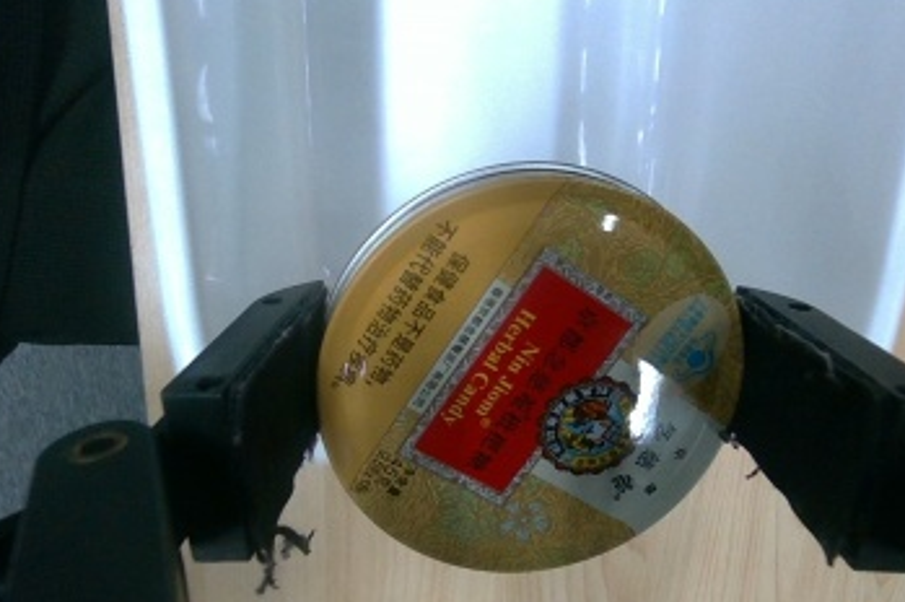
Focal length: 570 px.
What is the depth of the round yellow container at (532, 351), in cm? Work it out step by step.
True size: about 6.6 cm
Edges: (320, 367), (740, 367)
Size in the image = 740 - 320 = 420 px
Distance from the camera = focal length * true size / size in the image = 570 * 6.6 / 420 = 9.0 cm
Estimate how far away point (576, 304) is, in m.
0.082
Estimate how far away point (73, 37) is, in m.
0.243
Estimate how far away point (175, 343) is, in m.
0.252
